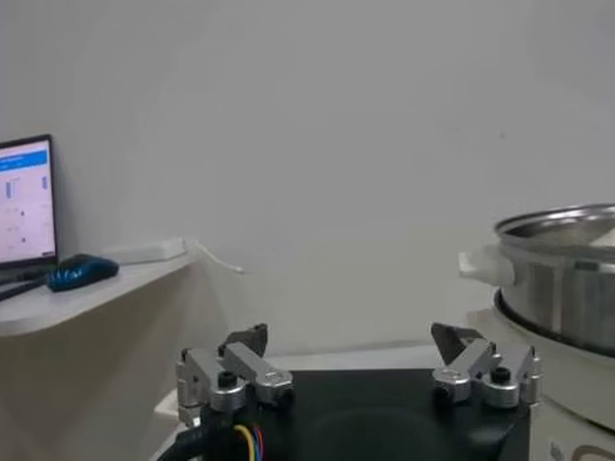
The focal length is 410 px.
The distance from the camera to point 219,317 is 0.772 meters.
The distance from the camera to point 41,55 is 0.772 meters.
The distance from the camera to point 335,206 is 0.699 meters.
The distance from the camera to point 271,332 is 0.755 meters.
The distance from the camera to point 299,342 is 0.747 meters.
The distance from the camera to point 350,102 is 0.672 meters.
